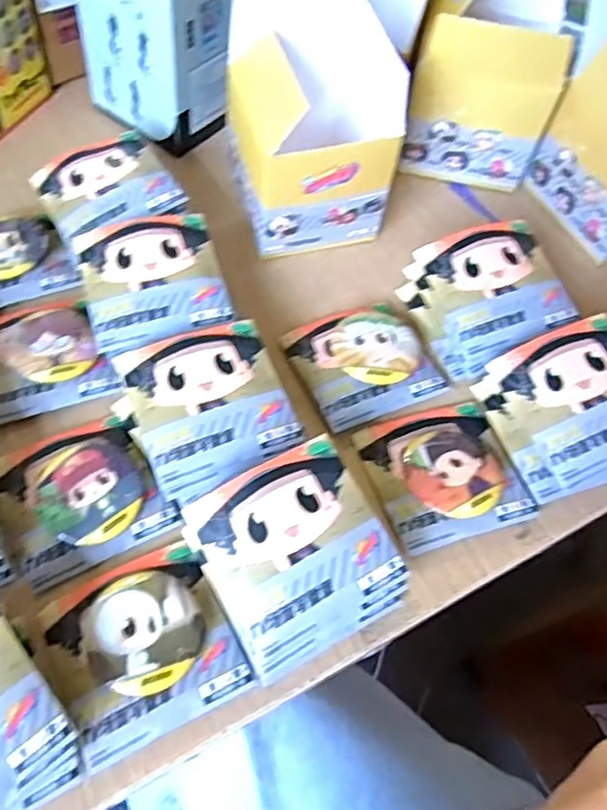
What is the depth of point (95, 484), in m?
0.342
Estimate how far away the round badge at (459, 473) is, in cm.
37.0
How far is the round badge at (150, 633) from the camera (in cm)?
31.3
